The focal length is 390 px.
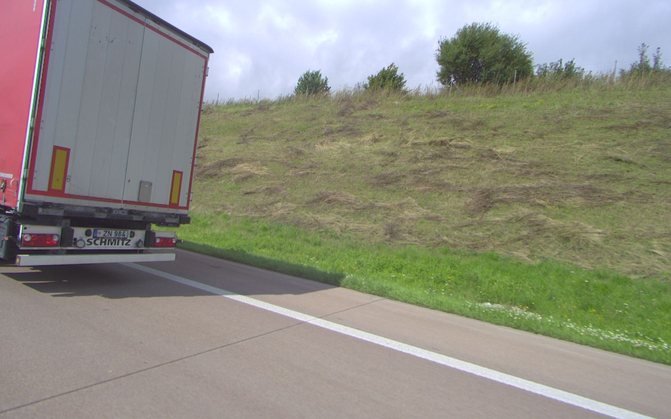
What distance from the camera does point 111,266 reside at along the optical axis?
19.0ft

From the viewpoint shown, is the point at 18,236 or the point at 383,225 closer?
the point at 18,236

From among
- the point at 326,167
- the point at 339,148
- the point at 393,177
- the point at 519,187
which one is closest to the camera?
the point at 519,187

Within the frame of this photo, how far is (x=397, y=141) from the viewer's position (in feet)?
69.2

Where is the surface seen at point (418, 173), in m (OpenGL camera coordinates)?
(3.65, 1.53, -17.40)

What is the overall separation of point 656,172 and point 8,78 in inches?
714

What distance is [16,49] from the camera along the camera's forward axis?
492 centimetres

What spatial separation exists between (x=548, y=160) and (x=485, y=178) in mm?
2735

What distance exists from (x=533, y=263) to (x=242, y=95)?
9257 millimetres

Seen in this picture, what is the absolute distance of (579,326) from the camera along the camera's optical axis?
7.30 m

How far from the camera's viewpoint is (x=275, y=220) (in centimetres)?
1600

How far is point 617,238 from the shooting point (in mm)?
11734

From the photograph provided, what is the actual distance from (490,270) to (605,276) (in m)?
2.78

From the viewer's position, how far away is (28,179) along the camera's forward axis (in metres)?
4.40

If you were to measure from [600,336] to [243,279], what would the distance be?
635 centimetres

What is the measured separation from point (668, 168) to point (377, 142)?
39.8 feet

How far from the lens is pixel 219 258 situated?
10.5 meters

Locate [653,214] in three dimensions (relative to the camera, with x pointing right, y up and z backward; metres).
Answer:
(9.74, -0.13, -12.42)

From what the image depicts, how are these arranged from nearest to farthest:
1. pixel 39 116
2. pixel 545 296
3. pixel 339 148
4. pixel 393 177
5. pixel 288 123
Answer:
1. pixel 39 116
2. pixel 545 296
3. pixel 393 177
4. pixel 339 148
5. pixel 288 123

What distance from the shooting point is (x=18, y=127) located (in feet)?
15.4

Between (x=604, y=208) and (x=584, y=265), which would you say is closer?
(x=584, y=265)

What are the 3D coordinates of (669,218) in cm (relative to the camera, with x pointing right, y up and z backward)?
(997, -27, -1211)

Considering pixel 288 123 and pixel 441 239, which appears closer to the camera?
pixel 441 239
